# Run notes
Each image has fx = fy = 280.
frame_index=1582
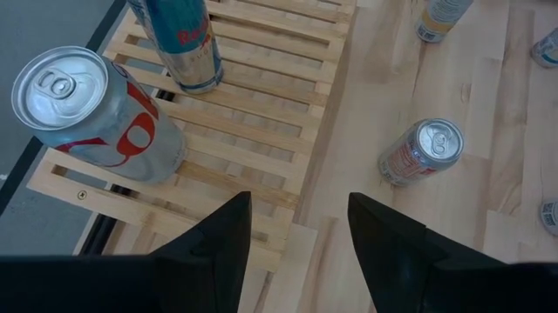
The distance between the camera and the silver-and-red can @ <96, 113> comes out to 16 cm.
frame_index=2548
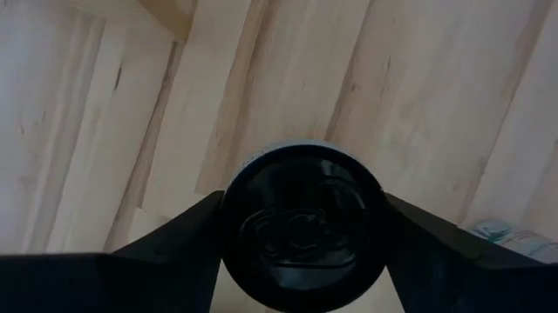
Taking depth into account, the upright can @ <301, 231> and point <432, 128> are 20 cm apart.
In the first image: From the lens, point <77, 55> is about 16 cm away.
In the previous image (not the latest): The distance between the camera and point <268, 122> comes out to 29 cm.
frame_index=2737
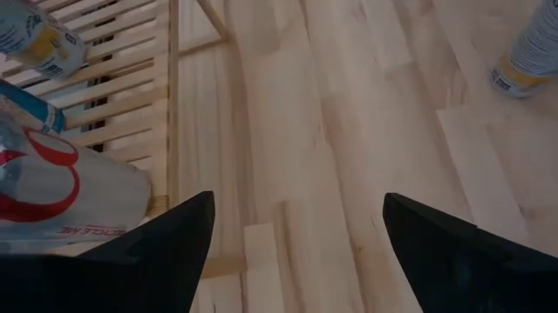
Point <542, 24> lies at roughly 25 cm from the camera.
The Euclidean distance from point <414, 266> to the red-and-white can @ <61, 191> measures 18 cm.
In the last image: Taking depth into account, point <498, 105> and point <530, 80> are 5 cm apart.
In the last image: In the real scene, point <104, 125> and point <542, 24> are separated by 43 cm, point to point.
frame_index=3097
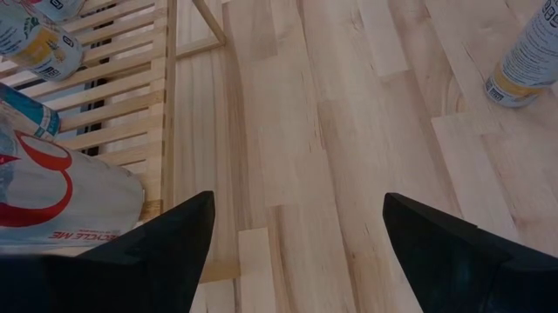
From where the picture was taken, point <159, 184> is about 24 cm away.
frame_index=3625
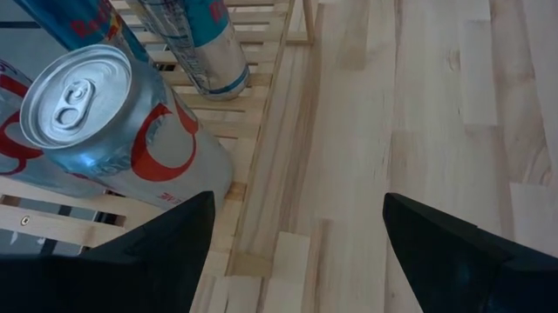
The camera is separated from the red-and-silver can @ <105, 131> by 12 cm.
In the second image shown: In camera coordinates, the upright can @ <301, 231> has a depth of 9 cm.
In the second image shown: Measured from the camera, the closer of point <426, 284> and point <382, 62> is point <426, 284>.
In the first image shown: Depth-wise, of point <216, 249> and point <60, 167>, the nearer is point <216, 249>.
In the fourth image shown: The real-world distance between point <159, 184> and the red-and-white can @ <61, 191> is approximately 8 cm.
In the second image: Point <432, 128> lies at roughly 24 cm from the camera.
